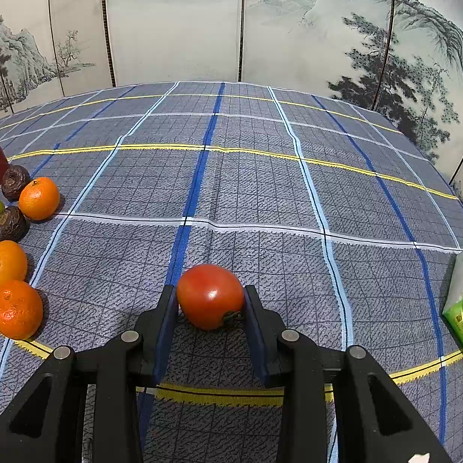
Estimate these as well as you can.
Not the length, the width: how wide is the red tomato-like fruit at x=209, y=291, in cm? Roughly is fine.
roughly 3 centimeters
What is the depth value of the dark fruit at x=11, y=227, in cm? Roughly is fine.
14 centimeters or so.
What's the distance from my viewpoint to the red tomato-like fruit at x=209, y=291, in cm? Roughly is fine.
I'd say 10 centimeters.
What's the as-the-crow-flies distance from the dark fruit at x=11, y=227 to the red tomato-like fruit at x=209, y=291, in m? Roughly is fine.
The distance is about 0.18 meters.
